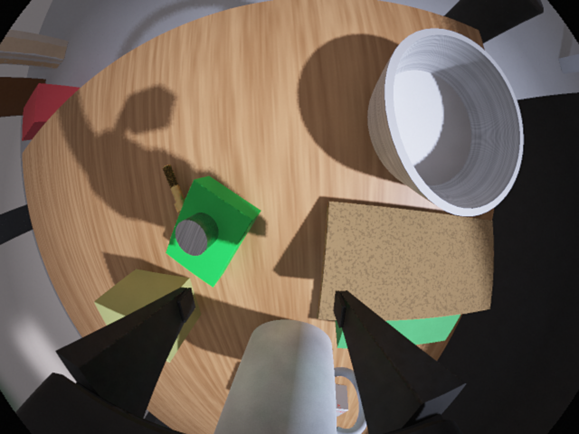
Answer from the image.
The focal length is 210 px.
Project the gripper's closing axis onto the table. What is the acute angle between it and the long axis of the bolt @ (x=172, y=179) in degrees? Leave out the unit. 67
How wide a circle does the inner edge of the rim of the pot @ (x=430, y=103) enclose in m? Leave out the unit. 0.095
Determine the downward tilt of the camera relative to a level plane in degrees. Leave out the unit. 72
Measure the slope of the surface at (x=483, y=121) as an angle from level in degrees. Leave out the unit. 83
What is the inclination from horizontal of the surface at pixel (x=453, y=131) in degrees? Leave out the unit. 0
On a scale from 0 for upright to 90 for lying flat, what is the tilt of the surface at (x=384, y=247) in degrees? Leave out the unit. 61
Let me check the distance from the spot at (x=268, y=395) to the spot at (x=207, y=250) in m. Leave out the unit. 0.109
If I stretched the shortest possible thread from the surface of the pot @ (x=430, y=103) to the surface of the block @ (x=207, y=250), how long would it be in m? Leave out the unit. 0.087
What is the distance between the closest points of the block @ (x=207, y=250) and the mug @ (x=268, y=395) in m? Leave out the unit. 0.063
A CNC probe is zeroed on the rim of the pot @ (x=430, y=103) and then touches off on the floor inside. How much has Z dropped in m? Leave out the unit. 0.048
